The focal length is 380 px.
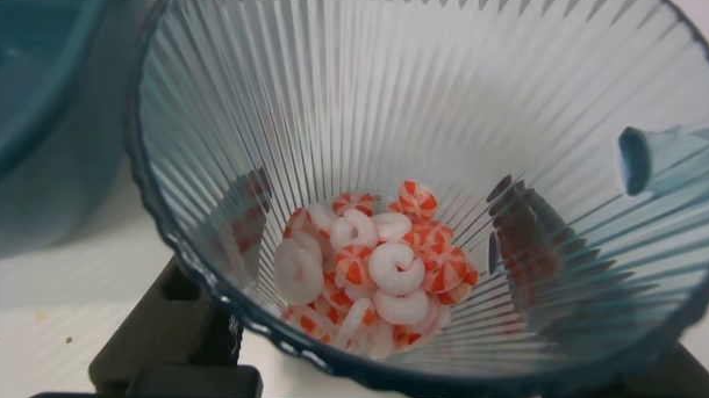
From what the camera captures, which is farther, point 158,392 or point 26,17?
point 26,17

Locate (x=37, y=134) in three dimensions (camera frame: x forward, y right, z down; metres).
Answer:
(0.078, -0.067, -0.014)

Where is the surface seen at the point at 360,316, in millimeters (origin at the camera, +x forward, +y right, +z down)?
(120, 2, 38)

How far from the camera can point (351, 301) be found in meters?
0.12

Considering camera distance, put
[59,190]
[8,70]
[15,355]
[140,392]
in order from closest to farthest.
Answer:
[140,392], [59,190], [15,355], [8,70]

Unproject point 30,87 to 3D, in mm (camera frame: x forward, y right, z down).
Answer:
(172, -152, -52)

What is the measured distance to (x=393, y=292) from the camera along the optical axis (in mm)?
122

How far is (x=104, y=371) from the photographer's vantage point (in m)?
0.06

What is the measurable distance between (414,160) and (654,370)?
0.10 metres

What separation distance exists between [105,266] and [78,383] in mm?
42

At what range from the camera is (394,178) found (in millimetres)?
157

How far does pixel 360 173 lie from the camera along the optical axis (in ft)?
0.51

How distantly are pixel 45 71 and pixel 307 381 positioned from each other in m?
0.19

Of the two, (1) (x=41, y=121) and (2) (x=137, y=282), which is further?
(2) (x=137, y=282)

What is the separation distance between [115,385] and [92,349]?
90mm

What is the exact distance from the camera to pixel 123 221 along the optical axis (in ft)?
0.50

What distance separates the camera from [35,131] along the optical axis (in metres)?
0.08

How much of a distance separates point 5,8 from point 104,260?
149mm

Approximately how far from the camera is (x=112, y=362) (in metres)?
0.07

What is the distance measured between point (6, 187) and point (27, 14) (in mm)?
166

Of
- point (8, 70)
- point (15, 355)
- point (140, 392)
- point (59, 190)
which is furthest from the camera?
point (8, 70)

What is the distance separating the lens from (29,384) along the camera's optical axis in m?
0.12

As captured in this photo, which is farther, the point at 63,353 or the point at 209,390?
the point at 63,353
